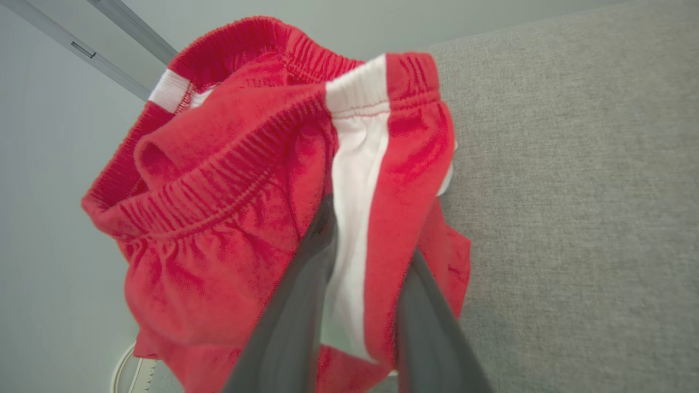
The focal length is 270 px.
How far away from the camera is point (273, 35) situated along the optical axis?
0.481 ft

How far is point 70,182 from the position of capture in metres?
0.434

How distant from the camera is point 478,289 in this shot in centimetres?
12.7

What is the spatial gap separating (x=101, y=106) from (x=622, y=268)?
70.9cm

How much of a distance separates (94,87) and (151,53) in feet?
0.538

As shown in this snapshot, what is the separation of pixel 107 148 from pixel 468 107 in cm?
61.4

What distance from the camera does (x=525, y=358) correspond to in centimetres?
10.8

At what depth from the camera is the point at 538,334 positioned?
0.110 m

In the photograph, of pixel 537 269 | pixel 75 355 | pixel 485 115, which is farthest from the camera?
pixel 75 355

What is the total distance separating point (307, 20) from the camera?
0.508 metres

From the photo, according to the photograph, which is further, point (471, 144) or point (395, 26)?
point (395, 26)

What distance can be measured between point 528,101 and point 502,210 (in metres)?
0.073

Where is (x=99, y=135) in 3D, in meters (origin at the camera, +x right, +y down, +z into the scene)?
(-0.459, -0.096, 0.474)

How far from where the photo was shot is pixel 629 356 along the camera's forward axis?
3.73 inches

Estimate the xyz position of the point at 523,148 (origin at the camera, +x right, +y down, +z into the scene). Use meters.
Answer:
(0.097, -0.022, 0.146)

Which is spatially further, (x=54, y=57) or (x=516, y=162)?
(x=54, y=57)

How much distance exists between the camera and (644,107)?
0.129 metres
